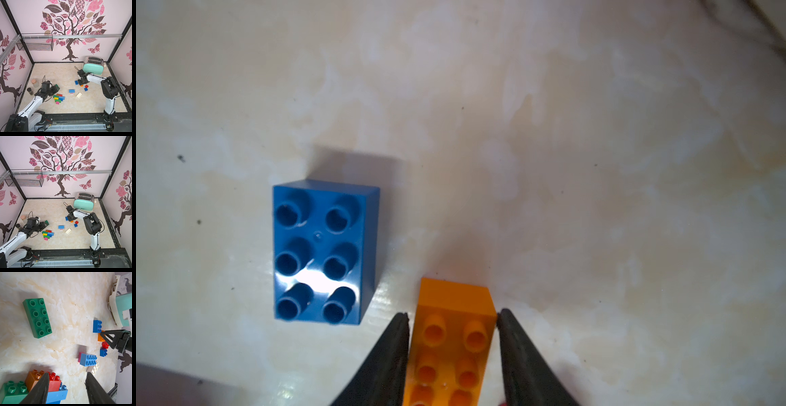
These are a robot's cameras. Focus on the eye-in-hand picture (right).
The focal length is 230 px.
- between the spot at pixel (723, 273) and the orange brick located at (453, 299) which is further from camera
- The spot at pixel (723, 273).
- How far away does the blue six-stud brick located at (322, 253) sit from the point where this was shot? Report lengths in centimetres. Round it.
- 9 cm.
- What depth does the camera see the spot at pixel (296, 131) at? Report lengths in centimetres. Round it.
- 10 cm.
